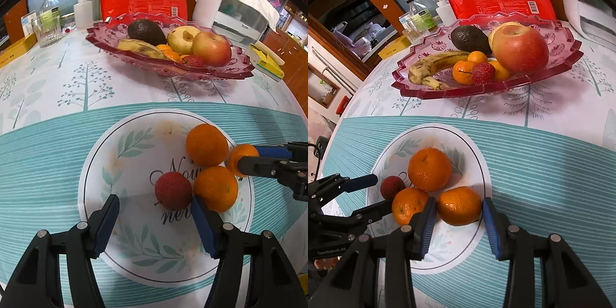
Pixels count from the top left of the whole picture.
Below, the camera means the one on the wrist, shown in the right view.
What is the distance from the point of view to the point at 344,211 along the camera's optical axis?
21.7 centimetres

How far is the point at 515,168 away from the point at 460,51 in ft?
0.69

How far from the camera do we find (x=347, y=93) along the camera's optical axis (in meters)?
1.09

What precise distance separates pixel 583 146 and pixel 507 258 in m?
0.14

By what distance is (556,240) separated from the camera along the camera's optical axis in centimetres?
5.9

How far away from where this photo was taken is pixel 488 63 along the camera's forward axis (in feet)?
0.48

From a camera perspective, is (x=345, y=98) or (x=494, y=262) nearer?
(x=494, y=262)

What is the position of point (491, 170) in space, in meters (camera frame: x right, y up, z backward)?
(0.030, -0.017, -0.146)

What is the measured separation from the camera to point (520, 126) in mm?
153

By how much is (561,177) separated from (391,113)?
0.971 feet

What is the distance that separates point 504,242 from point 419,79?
178 millimetres

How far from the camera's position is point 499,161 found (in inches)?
5.78

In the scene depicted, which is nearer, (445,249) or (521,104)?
(445,249)

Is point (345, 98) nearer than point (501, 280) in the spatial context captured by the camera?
No

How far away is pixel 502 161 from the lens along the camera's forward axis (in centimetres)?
14.6

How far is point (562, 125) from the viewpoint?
13.4 centimetres

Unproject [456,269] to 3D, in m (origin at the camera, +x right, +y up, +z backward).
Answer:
(-0.005, -0.120, -0.116)

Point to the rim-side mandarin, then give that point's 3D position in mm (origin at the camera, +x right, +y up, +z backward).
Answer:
(460, 205), at (-1, -40, -107)
